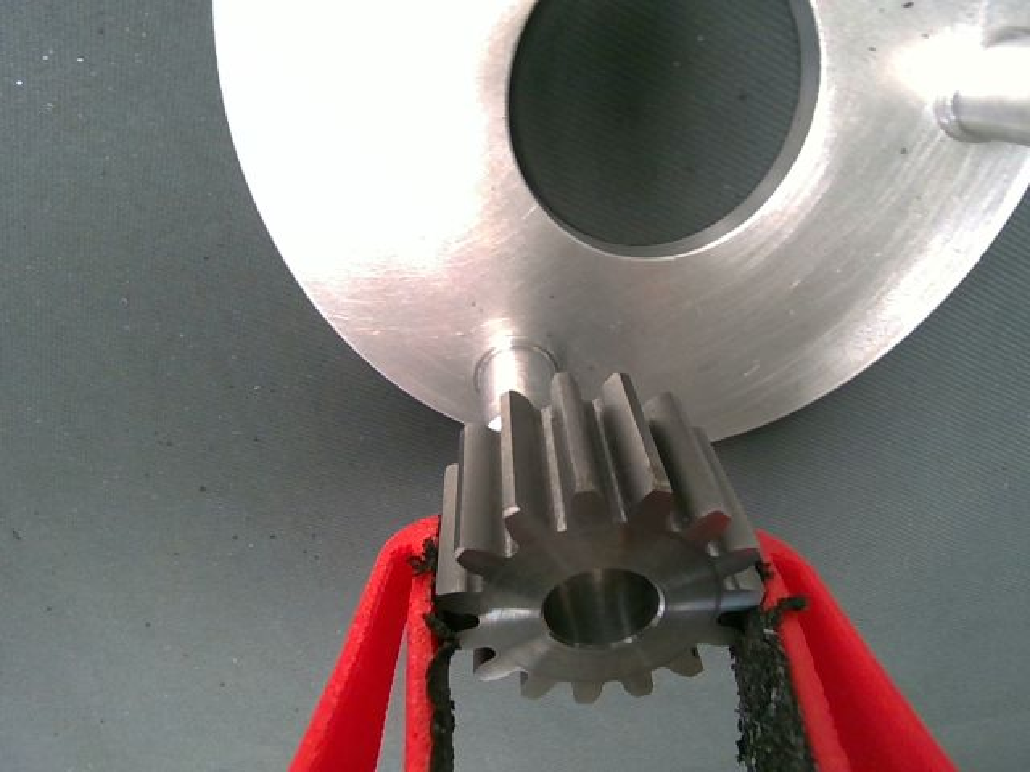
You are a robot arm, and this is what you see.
The small silvery planetary gear at x=599, y=546 appears at a camera distance of 74 mm.
